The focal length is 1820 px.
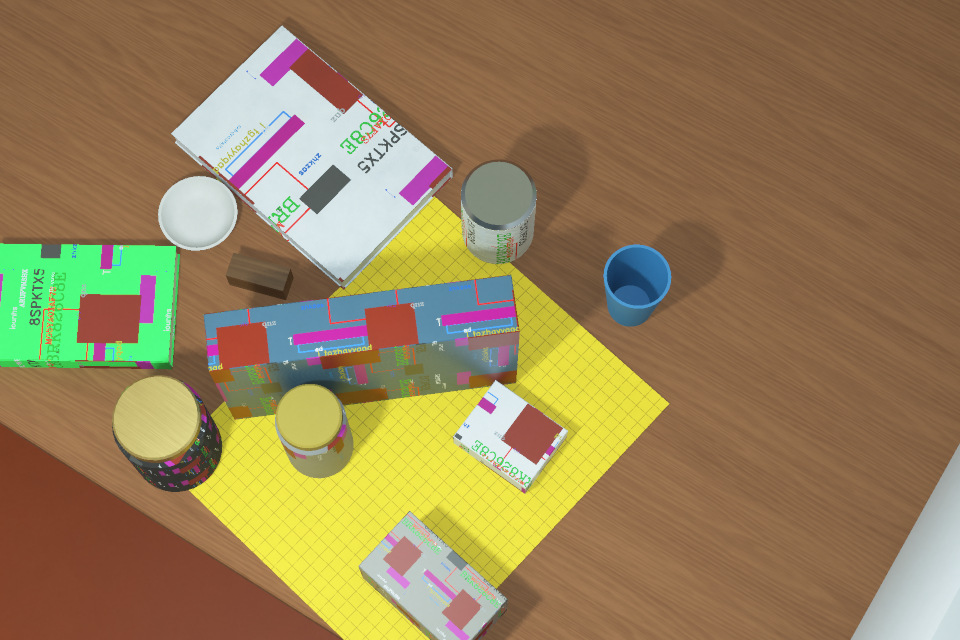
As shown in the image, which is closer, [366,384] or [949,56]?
[366,384]

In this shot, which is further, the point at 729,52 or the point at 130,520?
the point at 130,520

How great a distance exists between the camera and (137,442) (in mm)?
1678

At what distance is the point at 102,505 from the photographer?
256.5 cm

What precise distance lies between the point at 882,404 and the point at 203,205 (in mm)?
722

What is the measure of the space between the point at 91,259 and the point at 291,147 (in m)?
0.23

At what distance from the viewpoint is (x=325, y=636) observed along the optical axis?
8.238 feet

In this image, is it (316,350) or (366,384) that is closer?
(316,350)

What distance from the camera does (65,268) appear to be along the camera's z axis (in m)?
1.84

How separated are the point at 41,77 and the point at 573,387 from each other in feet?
2.15

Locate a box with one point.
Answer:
(367, 345)

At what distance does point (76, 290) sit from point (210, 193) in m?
0.17

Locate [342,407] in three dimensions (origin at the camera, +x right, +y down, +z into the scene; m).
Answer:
(-0.129, 0.082, 1.713)

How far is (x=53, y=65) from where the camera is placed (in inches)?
76.31

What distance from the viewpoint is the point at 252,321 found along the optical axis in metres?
1.66

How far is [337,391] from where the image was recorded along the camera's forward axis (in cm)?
177.1

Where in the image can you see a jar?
(166,433)

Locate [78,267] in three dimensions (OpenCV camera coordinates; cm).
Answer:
(-40.6, -5.3, 184.4)

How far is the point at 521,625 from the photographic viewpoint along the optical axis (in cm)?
176.4
